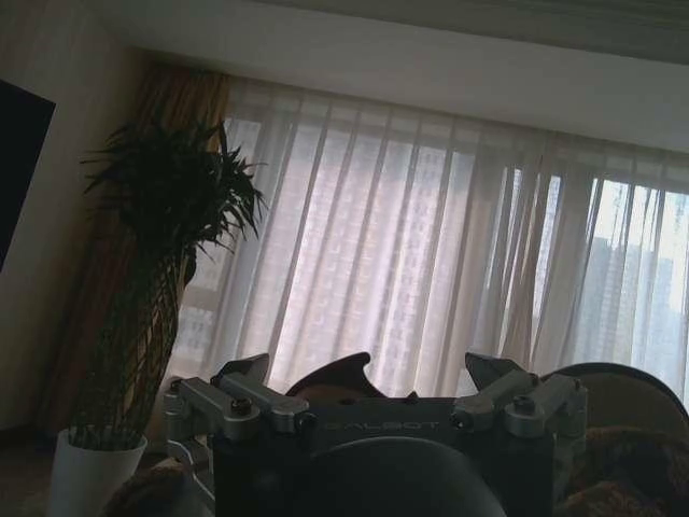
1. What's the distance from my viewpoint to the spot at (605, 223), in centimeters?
approximately 241 cm
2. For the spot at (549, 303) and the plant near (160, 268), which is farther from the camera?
the spot at (549, 303)
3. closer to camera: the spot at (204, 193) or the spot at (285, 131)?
the spot at (204, 193)
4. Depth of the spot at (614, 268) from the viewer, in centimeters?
approximately 237 cm
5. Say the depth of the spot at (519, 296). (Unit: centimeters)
approximately 235 cm
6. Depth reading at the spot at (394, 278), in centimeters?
approximately 242 cm
